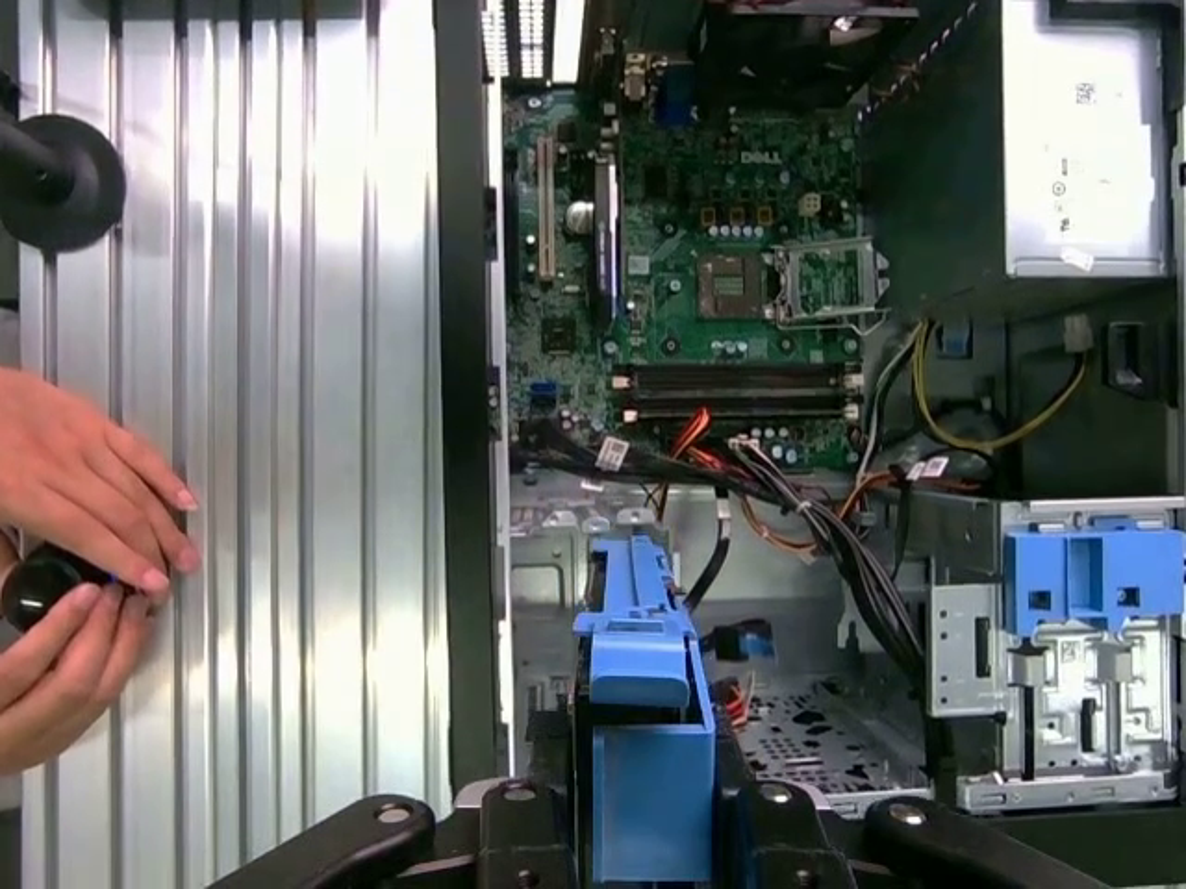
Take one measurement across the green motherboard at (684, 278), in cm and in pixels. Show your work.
Actual size ≈ 19.9 cm
Opposite edges: (672, 434), (697, 123)
Apparent size = √((697 − 672)² + (434 − 123)²) = 312 px
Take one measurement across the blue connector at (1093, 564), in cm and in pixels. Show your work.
Actual size ≈ 4.8 cm
Opposite edges: (1092, 526), (1097, 627)
Apparent size = √((1097 − 1092)² + (627 − 526)²) = 101 px
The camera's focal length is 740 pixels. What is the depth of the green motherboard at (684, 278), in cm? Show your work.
Distance = focal length × actual size ÷ apparent size = 740 × 19.9 ÷ 312 = 47.2 cm
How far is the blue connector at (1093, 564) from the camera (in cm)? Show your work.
Distance = focal length × actual size ÷ apparent size = 740 × 4.8 ÷ 101 = 35.2 cm
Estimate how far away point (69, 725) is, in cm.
41.6
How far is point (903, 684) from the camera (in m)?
0.434
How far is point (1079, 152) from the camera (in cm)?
34.5
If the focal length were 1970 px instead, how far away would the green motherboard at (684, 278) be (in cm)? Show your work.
Distance = focal length × actual size ÷ apparent size = 1970 × 19.9 ÷ 312 = 125.7 cm
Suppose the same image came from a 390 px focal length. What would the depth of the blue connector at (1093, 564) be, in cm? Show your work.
Distance = focal length × actual size ÷ apparent size = 390 × 4.8 ÷ 101 = 18.5 cm
